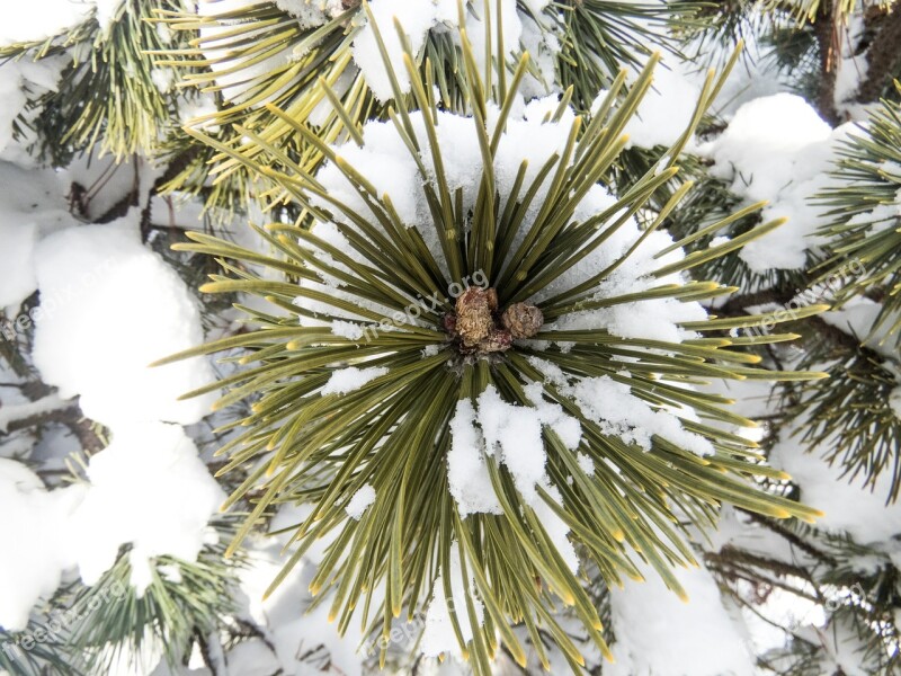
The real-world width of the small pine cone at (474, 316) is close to 8 millimeters.
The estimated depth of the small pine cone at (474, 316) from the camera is 131 millimeters.
